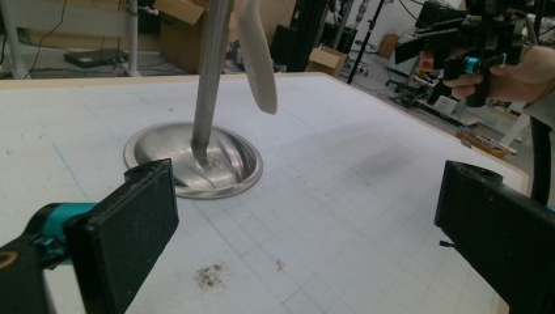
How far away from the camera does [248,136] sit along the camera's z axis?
0.39 m

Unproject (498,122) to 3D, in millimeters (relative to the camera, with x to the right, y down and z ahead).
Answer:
(2759, -435, 3531)

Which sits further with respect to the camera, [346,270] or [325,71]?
[325,71]

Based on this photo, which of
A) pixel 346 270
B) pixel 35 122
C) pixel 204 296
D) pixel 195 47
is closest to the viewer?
pixel 204 296

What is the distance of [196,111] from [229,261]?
0.504 feet

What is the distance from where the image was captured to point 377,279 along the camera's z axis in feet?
0.79

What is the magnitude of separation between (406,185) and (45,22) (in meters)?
1.89

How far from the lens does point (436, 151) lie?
0.55 metres

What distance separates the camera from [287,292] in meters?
0.21

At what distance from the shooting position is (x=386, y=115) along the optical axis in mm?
648

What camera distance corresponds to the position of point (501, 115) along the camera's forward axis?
3.54 m

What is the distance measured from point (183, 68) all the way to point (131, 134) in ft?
7.00

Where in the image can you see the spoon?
[258,59]

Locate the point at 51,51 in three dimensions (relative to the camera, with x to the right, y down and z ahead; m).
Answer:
(-1.506, -0.702, 1.875)

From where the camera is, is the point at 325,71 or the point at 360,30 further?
the point at 360,30

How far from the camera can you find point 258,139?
1.280 ft

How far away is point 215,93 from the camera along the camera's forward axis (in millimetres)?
282

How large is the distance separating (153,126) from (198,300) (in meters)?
0.22
